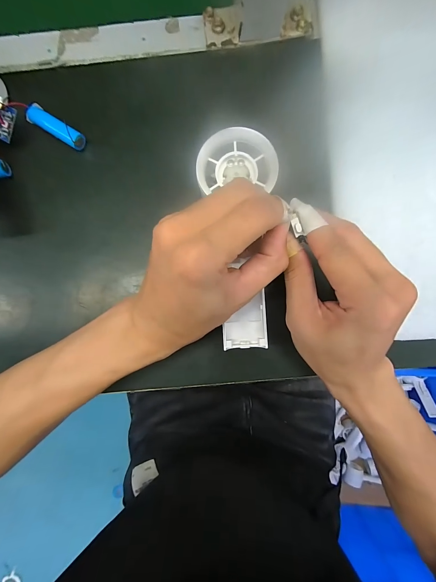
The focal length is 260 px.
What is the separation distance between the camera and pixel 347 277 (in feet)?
0.49

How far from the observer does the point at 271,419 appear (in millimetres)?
395

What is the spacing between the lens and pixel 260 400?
0.40 m

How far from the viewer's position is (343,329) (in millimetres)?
154

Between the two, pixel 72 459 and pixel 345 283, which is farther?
pixel 72 459

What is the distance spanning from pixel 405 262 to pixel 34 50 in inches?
15.34

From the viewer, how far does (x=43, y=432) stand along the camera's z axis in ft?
0.67

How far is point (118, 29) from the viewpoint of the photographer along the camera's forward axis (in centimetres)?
24.5

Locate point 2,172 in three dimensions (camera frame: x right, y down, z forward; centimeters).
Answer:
(-19.2, -10.5, 23.1)

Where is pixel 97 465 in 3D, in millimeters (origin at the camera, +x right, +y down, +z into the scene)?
(-192, 276, 412)

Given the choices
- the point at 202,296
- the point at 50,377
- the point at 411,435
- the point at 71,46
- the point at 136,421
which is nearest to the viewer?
the point at 202,296

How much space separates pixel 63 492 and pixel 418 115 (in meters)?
0.60

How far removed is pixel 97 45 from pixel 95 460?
1.749ft

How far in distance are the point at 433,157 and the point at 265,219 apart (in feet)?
0.67

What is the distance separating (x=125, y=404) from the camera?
469 mm

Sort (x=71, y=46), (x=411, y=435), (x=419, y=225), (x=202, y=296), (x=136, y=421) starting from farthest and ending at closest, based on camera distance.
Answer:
1. (x=136, y=421)
2. (x=71, y=46)
3. (x=419, y=225)
4. (x=411, y=435)
5. (x=202, y=296)

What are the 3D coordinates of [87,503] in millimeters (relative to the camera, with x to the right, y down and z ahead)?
(-194, 317, 387)

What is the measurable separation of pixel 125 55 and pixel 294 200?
22.6 cm

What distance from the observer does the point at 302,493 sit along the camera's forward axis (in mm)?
348

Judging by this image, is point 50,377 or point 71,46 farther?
point 71,46

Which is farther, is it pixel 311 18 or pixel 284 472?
pixel 284 472

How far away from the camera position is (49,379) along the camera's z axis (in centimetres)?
17.8

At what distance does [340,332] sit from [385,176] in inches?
6.33
